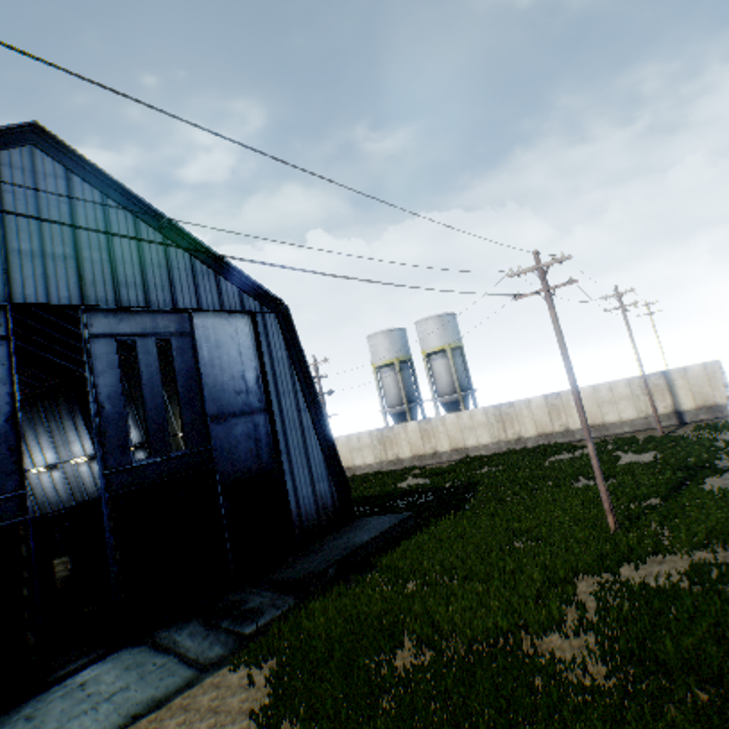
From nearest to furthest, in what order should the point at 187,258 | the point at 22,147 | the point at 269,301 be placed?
the point at 22,147 → the point at 187,258 → the point at 269,301

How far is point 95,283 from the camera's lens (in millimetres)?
20193

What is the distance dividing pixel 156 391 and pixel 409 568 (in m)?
11.0

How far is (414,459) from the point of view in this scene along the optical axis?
163 ft

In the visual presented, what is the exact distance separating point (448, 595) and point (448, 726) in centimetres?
645

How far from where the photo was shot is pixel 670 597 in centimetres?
1364

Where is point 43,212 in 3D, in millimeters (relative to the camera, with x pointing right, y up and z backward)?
(-10702, 5168, -19017)

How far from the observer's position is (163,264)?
22.9m

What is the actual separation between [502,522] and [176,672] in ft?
42.3

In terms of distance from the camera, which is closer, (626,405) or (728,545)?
(728,545)

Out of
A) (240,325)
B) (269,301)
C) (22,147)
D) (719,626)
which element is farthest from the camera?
(269,301)

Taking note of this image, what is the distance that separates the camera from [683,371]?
38645 mm

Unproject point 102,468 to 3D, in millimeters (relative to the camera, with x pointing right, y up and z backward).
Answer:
(-8236, -3131, -19083)

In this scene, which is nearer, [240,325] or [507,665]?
[507,665]

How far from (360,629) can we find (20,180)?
682 inches

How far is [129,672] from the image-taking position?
17030 millimetres

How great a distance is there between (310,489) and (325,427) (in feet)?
10.2

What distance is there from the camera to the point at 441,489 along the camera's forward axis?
111ft

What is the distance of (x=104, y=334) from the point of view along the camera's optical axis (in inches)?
787

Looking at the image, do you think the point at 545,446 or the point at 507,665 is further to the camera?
the point at 545,446

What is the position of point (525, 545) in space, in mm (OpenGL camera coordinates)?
(5486, -5967, -20265)

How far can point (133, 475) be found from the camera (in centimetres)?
2002

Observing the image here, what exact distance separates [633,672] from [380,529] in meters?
15.6
